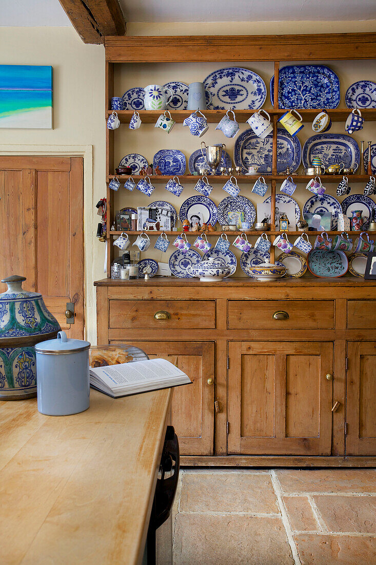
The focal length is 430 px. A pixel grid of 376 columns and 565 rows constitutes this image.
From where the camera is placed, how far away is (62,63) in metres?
2.95

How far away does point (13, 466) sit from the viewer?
2.36 feet

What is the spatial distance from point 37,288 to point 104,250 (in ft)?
1.83

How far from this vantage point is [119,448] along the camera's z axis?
79 cm

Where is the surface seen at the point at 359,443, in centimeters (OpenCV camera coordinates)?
(99, 93, 246)

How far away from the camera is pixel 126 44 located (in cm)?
271

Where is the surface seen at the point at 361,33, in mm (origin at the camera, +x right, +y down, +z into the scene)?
(1088, -1563, 2674)

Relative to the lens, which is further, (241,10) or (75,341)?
(241,10)

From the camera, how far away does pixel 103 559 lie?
0.50 m

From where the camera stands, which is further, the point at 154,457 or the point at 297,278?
the point at 297,278

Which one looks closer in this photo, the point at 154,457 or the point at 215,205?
the point at 154,457

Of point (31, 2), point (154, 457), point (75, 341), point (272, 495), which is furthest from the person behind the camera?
point (31, 2)

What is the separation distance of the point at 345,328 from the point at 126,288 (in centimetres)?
128

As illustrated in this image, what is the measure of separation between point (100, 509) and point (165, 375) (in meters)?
0.57

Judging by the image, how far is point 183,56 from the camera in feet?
8.89

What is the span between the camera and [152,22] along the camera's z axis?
9.54ft

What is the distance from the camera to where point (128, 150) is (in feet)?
9.84

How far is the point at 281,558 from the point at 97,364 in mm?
1166

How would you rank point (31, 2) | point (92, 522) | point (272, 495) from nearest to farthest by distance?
point (92, 522) → point (272, 495) → point (31, 2)

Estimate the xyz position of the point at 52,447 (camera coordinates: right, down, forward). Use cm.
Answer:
(-25, 30, 78)

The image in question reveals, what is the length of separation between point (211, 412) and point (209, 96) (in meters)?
2.07

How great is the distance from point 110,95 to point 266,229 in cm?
137

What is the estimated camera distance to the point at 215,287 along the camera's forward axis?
96.7 inches
